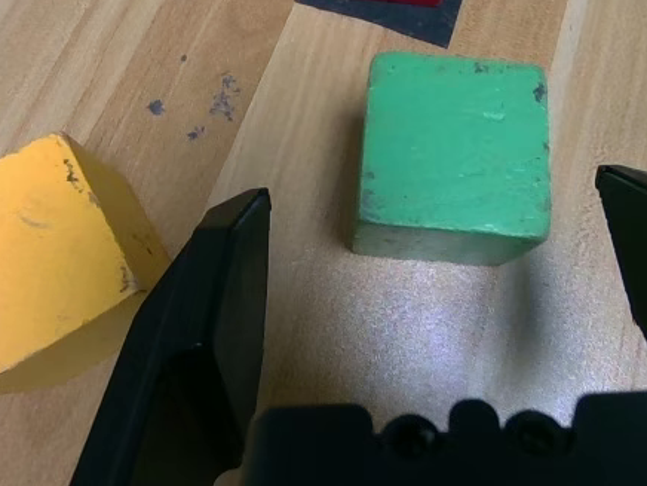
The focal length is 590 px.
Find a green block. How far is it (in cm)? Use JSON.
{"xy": [453, 156], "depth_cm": 12.7}
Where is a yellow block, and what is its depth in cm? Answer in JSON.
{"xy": [20, 257], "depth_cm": 11.5}
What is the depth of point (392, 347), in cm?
15.2
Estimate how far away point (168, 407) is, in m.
0.074
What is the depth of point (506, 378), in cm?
15.1
